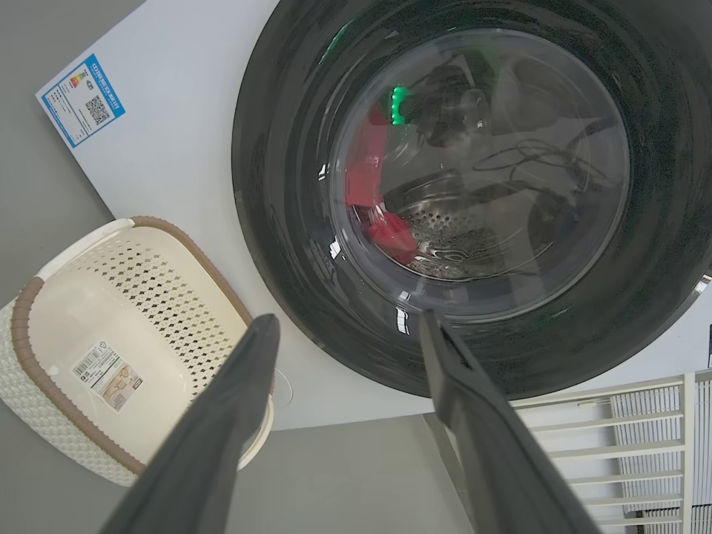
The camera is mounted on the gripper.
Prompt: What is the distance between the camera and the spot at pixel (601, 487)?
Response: 139 cm.

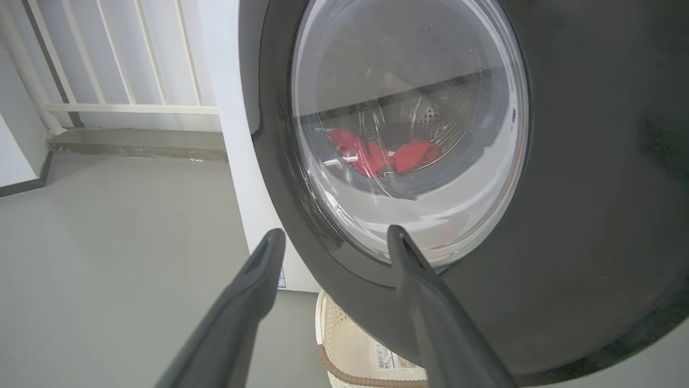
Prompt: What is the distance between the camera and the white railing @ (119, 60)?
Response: 100 cm.

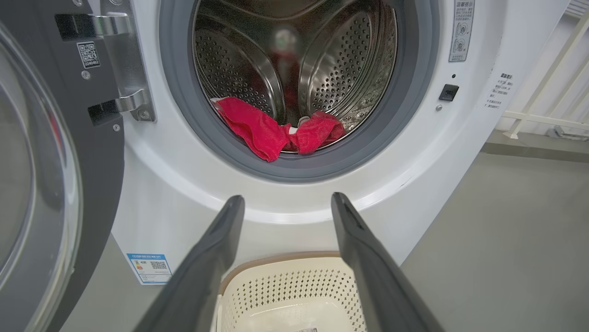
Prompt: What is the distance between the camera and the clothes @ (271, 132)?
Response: 38 cm.

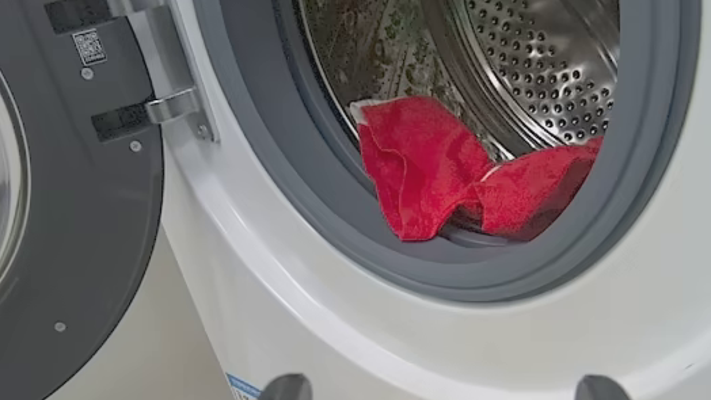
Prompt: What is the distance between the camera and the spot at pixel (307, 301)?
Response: 51 cm.

